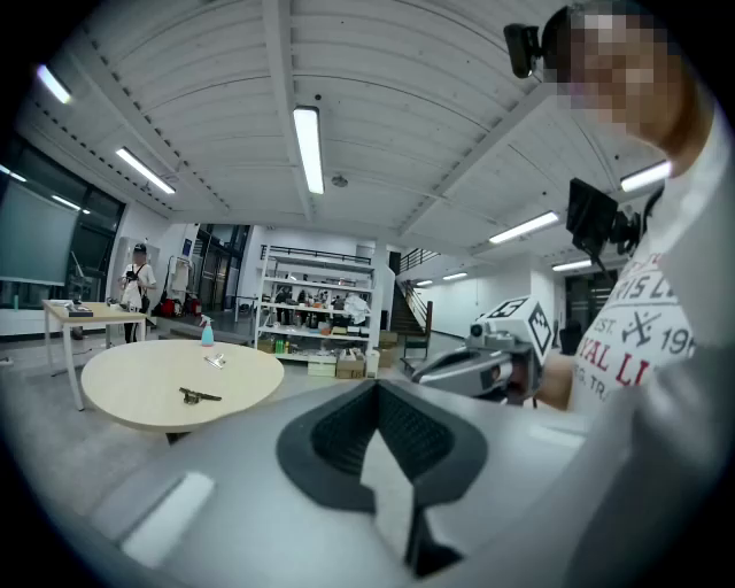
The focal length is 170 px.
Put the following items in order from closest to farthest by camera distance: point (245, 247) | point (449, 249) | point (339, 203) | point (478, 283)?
point (339, 203), point (449, 249), point (478, 283), point (245, 247)

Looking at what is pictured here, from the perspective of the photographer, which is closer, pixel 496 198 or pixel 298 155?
pixel 298 155

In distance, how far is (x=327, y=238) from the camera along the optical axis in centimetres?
697.1

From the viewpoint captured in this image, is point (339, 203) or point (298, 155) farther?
point (339, 203)

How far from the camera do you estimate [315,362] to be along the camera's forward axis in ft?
8.157

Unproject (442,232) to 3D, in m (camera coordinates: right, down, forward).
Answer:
(1.598, -1.354, 3.511)

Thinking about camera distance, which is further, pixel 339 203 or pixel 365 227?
pixel 365 227

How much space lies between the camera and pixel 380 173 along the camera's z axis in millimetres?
2035

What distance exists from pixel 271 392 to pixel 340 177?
6.749 ft

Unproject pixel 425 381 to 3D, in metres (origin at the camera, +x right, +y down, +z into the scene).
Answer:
(0.055, 0.086, 0.155)

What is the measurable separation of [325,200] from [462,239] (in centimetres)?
308.8

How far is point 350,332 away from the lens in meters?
2.934

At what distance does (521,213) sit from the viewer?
2199 millimetres

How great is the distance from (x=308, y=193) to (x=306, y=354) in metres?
2.649

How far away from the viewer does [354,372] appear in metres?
2.507

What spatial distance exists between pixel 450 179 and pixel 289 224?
3.018m

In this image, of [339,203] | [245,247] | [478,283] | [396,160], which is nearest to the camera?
[396,160]

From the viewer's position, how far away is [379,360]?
312.4 cm

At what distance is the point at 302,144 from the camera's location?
1224 mm

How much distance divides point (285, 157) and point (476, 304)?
19.720ft

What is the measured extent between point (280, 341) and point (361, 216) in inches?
109.00

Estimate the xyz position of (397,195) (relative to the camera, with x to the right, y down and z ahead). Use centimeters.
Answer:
(44.3, -154.4, 248.0)

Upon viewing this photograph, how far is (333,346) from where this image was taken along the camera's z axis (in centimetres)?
330.6
